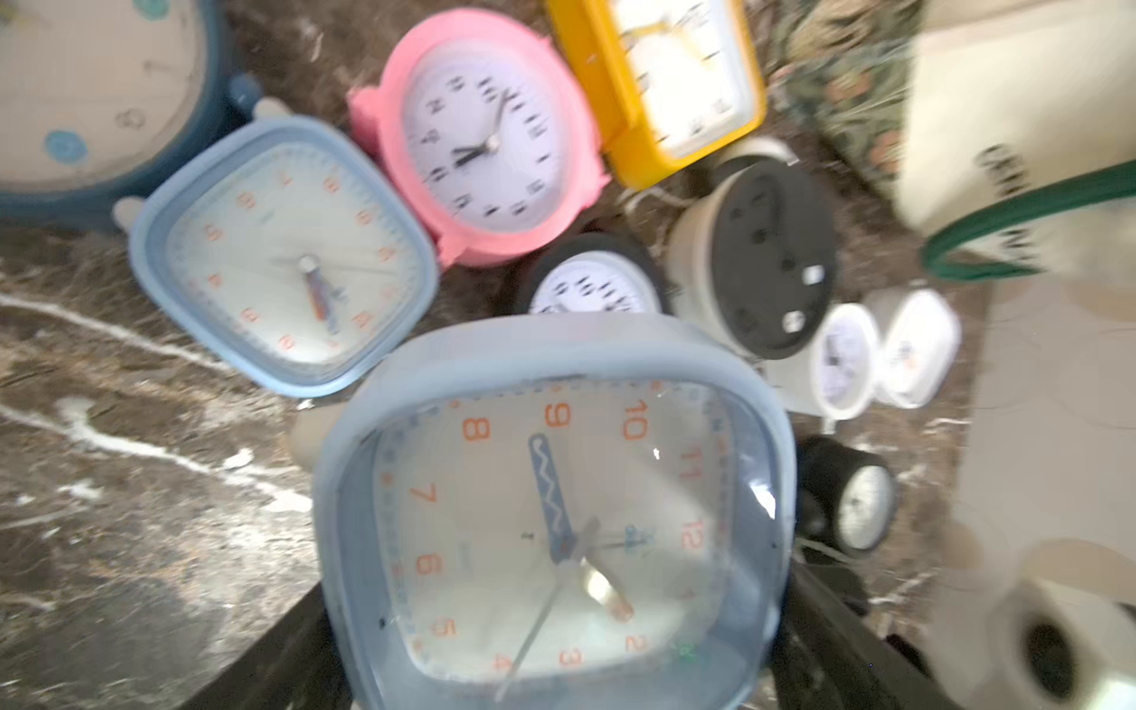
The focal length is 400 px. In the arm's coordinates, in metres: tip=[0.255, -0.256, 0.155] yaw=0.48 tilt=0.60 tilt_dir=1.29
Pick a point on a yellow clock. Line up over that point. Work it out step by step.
Yellow clock: pixel (670, 86)
Spot straight below the gripper: (453, 435)
Offset right in the image ≈ 0.127 m
Offset up in the image ≈ 0.196 m
Image right, in the arm's axes = (cos(yaw), sin(yaw)) = (cos(0.48), sin(0.48)) = (0.887, 0.462)
Image up, in the arm's axes = (-sin(yaw), cos(yaw)) = (-0.462, 0.887)
Move = offset right × image right + offset up × image up = 0.127 × (0.887, 0.462) + 0.196 × (-0.462, 0.887) = (0.022, 0.233) m
New position = tip + move = (0.255, -0.256) + (0.022, 0.233) = (0.277, -0.023) m
Length of the move = √(0.022² + 0.233²) = 0.234 m
Already lined up (within 0.02 m)? 0.234 ≥ 0.02, so no
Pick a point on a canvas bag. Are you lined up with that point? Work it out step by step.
Canvas bag: pixel (1033, 80)
Spot straight below the gripper: (453, 435)
Offset right in the image ≈ 0.312 m
Offset up in the image ≈ 0.193 m
Image right, in the arm's axes = (cos(yaw), sin(yaw)) = (cos(0.48), sin(0.48)) = (0.887, 0.462)
Image up, in the arm's axes = (-sin(yaw), cos(yaw)) = (-0.462, 0.887)
Move = offset right × image right + offset up × image up = 0.312 × (0.887, 0.462) + 0.193 × (-0.462, 0.887) = (0.188, 0.315) m
New position = tip + move = (0.255, -0.256) + (0.188, 0.315) = (0.443, 0.059) m
Length of the move = √(0.188² + 0.315²) = 0.367 m
Lined up (within 0.02 m)? 0.367 ≥ 0.02, so no
